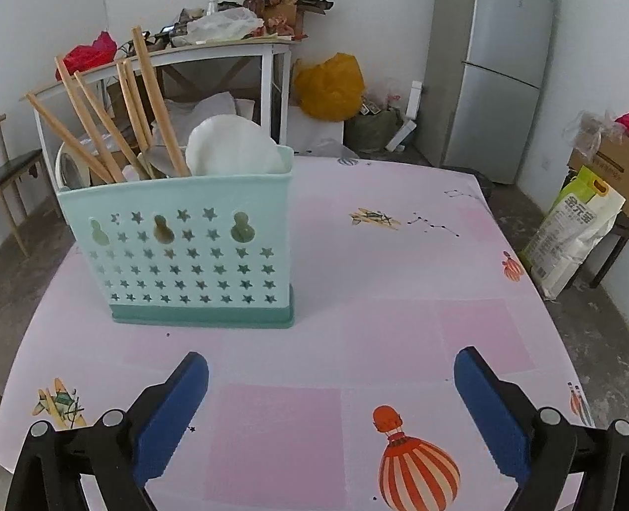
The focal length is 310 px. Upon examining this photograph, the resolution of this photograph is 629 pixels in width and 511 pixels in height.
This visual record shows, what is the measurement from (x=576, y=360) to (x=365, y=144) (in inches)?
66.38

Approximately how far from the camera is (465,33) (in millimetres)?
1217

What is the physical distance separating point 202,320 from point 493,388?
0.789 feet

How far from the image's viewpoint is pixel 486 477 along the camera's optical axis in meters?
0.154

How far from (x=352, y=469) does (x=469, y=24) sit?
6.220 feet

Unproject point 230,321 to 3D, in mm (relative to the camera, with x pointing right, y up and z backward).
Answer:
(-75, -57, -259)

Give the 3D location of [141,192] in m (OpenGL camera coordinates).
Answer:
(-0.114, 0.042, -0.176)

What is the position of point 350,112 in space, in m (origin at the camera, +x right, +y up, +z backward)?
(0.200, 0.828, -1.630)

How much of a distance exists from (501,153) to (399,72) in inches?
35.24

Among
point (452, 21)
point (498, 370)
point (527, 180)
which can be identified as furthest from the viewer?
point (527, 180)

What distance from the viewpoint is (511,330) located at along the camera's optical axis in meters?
0.267

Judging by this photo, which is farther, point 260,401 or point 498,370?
point 498,370

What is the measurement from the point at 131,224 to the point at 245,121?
0.361ft

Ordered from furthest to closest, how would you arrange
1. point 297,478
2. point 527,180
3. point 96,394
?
point 527,180 > point 96,394 > point 297,478

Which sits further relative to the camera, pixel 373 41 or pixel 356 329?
pixel 373 41

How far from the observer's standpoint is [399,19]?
5.183 feet

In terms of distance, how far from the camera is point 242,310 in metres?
0.254

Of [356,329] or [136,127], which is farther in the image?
[356,329]

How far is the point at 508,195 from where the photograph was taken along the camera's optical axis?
1674mm

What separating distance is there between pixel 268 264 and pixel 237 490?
165 mm

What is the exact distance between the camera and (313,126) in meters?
1.663

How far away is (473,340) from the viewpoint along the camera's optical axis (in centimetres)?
25.8

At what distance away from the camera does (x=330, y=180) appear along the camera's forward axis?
50.0cm
